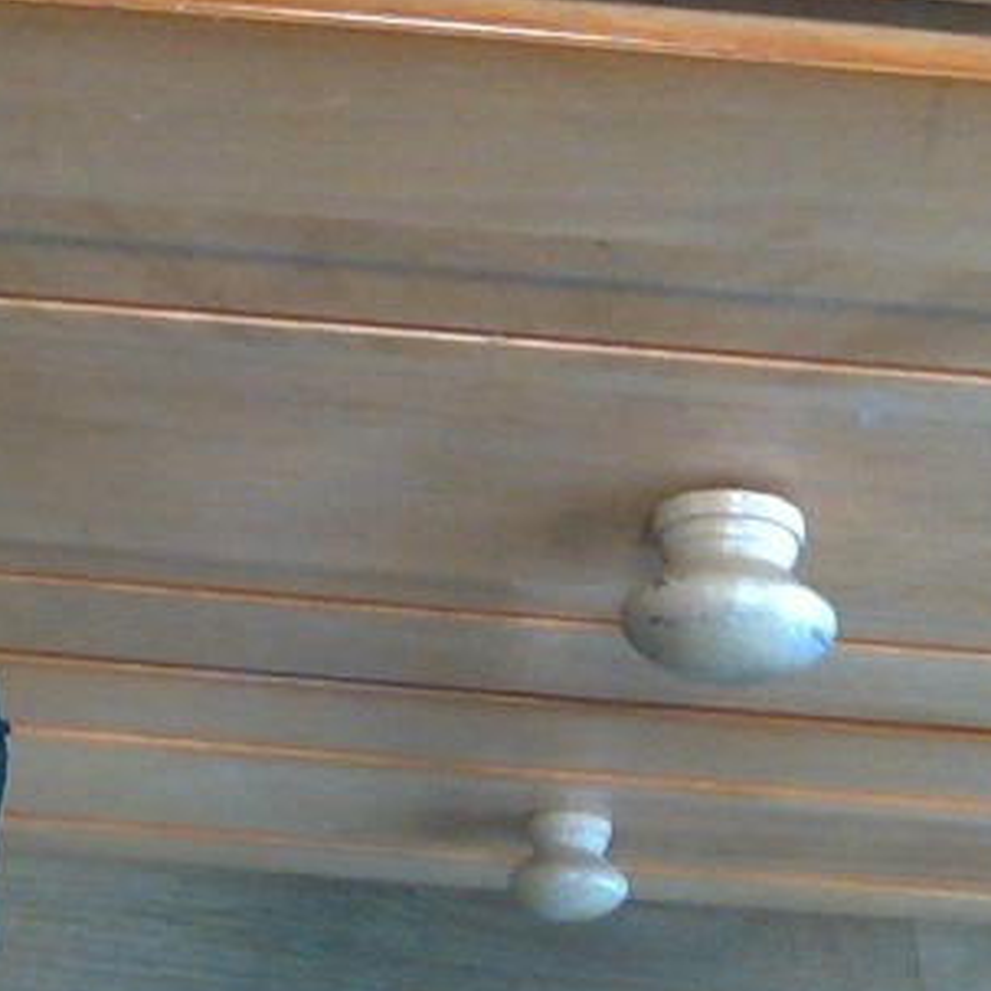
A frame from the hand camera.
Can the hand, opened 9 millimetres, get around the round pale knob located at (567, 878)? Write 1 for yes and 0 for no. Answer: 0
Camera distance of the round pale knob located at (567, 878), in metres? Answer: About 0.274 metres.
